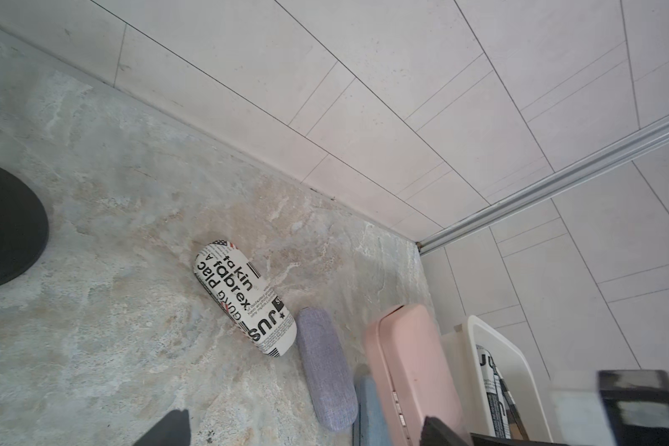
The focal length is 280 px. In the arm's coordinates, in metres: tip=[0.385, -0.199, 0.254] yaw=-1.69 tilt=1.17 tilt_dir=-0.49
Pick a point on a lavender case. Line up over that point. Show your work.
Lavender case: pixel (326, 369)
Spot straight below the gripper: (137, 438)
Gap right in the picture ~ 0.201 m
Gap up in the picture ~ 0.074 m
Picture right, in the arm's axes = (cos(yaw), sin(yaw)) = (cos(-1.69), sin(-1.69)) = (-0.119, -0.993)
Picture up, in the arm's axes = (-sin(yaw), cos(yaw)) = (0.993, -0.119)
Move = gap right * picture right + gap up * picture up = 0.201 * (-0.119, -0.993) + 0.074 * (0.993, -0.119) = (0.050, -0.208) m
Goal = tip + move = (0.385, -0.199) + (0.050, -0.208) = (0.435, -0.407) m
Length of the move = sqrt(0.050**2 + (-0.208)**2) = 0.214 m
Lined up already (within 0.02 m)? 0.214 >= 0.02, so no
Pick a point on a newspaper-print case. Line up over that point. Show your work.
Newspaper-print case: pixel (245, 300)
Spot straight below the gripper: (137, 438)
Gap right in the picture ~ 0.072 m
Gap up in the picture ~ 0.132 m
Picture right, in the arm's axes = (cos(yaw), sin(yaw)) = (cos(-1.69), sin(-1.69)) = (-0.119, -0.993)
Picture up, in the arm's axes = (-sin(yaw), cos(yaw)) = (0.993, -0.119)
Move = gap right * picture right + gap up * picture up = 0.072 * (-0.119, -0.993) + 0.132 * (0.993, -0.119) = (0.123, -0.087) m
Goal = tip + move = (0.385, -0.199) + (0.123, -0.087) = (0.508, -0.286) m
Length of the move = sqrt(0.123**2 + (-0.087)**2) = 0.151 m
Lined up already (within 0.02 m)? 0.151 >= 0.02, so no
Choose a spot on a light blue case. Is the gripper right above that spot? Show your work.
Light blue case: pixel (370, 430)
Spot straight below the gripper: (137, 438)
Gap right in the picture ~ 0.289 m
Gap up in the picture ~ 0.010 m
Picture right, in the arm's axes = (cos(yaw), sin(yaw)) = (cos(-1.69), sin(-1.69)) = (-0.119, -0.993)
Picture up, in the arm's axes = (-sin(yaw), cos(yaw)) = (0.993, -0.119)
Move = gap right * picture right + gap up * picture up = 0.289 * (-0.119, -0.993) + 0.010 * (0.993, -0.119) = (-0.024, -0.288) m
Goal = tip + move = (0.385, -0.199) + (-0.024, -0.288) = (0.361, -0.487) m
Length of the move = sqrt((-0.024)**2 + (-0.288)**2) = 0.289 m
Lined up (within 0.02 m)? 0.289 >= 0.02, so no
